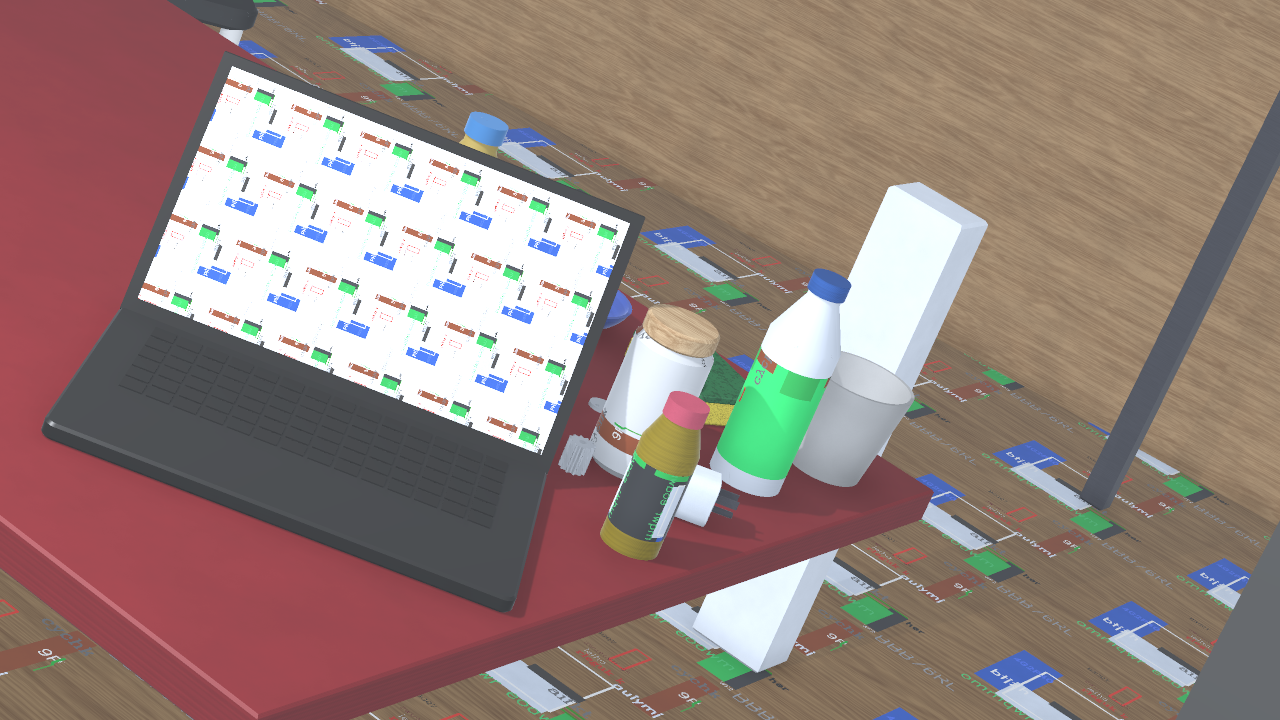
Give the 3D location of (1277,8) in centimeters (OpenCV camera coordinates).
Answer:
(103.1, -56.9, 480.1)

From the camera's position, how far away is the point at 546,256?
2114 mm

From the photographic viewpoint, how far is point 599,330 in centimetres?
211.3

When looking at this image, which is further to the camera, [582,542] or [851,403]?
[851,403]

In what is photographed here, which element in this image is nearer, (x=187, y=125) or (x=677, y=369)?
(x=677, y=369)

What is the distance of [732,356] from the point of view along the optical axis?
15.416 ft

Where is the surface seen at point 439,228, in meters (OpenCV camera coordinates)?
(-0.142, -0.093, 2.107)

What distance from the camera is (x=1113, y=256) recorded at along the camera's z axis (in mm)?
4995

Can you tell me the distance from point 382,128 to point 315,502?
322mm

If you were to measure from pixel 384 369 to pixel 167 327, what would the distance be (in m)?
0.154

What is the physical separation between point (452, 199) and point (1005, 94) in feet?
9.932

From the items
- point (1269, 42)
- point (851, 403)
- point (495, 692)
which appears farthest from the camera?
point (1269, 42)

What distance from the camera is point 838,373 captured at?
2.345m

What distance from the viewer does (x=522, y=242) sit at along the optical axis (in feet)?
6.932

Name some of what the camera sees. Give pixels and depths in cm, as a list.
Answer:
- bottle (783, 389): 219.9 cm
- gear (577, 455): 213.6 cm

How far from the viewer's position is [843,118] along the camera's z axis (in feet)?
16.918

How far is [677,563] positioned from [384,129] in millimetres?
372

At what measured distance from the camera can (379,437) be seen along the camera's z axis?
2040 millimetres
